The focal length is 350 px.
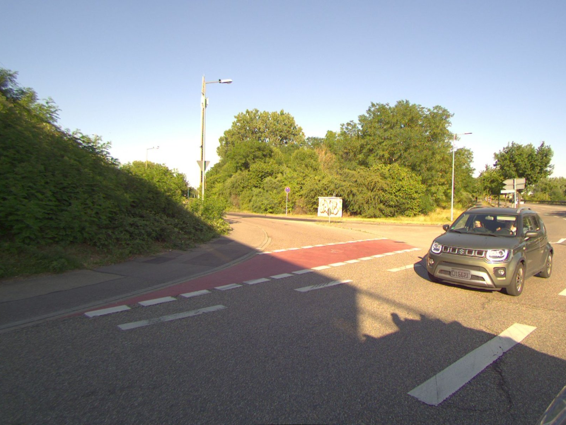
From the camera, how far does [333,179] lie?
38942mm

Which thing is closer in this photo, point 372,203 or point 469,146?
point 372,203

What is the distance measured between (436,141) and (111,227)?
44965 mm

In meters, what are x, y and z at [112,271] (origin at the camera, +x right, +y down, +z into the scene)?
(-3.55, 1.19, 7.50)

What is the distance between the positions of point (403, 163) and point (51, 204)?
40.4 meters

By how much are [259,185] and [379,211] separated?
16.8 meters

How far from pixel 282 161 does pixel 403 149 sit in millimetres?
17270

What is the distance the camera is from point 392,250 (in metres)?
11.5

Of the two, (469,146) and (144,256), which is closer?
(144,256)

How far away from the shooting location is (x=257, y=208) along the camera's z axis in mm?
41554

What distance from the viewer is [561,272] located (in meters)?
8.15

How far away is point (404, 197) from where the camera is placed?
35902 millimetres

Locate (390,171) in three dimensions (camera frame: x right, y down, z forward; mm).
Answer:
(11247, -4084, 36050)

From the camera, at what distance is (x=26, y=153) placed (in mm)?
8827

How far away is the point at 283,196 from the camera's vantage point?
135ft

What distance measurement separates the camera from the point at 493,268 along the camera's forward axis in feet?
19.9

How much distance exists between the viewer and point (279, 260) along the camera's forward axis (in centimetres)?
946

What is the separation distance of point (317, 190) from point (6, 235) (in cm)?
3318

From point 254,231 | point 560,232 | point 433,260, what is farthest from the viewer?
point 560,232

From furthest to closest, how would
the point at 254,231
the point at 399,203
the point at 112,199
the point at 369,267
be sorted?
the point at 399,203, the point at 254,231, the point at 112,199, the point at 369,267

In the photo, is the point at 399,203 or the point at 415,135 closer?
the point at 399,203

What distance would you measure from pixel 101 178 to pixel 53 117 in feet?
20.9

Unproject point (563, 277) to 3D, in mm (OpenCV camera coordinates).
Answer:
(6217, 1388, 7536)
